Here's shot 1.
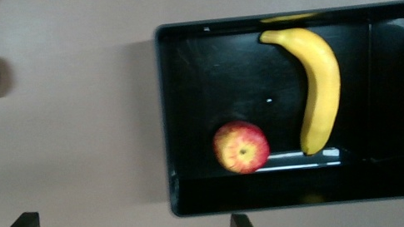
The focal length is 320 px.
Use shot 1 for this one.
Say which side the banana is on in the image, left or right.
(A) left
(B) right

B

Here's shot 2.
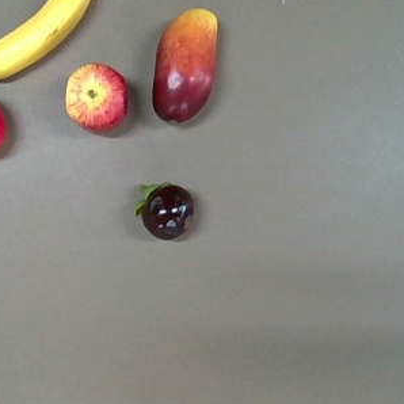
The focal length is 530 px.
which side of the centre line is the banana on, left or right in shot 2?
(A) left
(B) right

A

